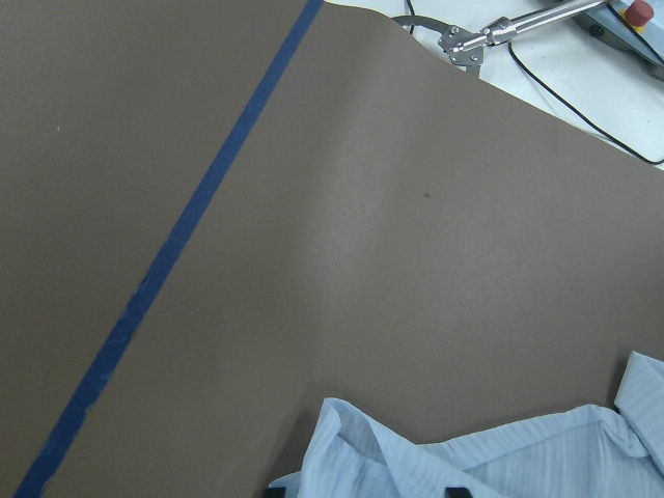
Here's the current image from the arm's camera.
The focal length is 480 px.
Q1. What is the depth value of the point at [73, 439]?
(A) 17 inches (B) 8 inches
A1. B

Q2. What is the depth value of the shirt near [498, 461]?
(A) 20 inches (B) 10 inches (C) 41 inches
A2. B

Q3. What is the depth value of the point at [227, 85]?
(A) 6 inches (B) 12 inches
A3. B

